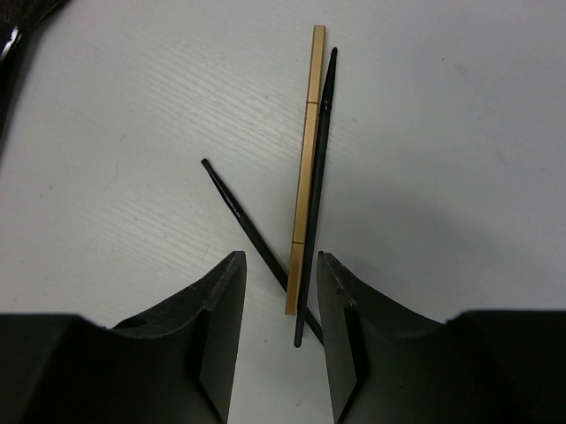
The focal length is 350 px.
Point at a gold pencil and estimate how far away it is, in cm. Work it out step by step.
Position in the image: (313, 93)
Edges: (291, 313), (320, 25)
Size in pixels = √((320 − 291)² + (313 − 25)²) = 289 px
Physical size ≈ 15.4 cm
Distance from the camera = focal length × physical size ÷ size in pixels = 350 × 15.4 ÷ 289 = 18.7 cm
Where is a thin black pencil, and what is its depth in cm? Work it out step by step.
Position in the image: (323, 132)
Edges: (297, 346), (333, 48)
Size in pixels = √((333 − 297)² + (346 − 48)²) = 300 px
Physical size ≈ 16.3 cm
Distance from the camera = focal length × physical size ÷ size in pixels = 350 × 16.3 ÷ 300 = 19.0 cm
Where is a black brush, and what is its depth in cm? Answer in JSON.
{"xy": [22, 17], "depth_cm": 18.3}
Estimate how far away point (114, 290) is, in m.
0.203
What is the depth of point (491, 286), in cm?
18.8
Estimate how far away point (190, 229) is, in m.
0.197
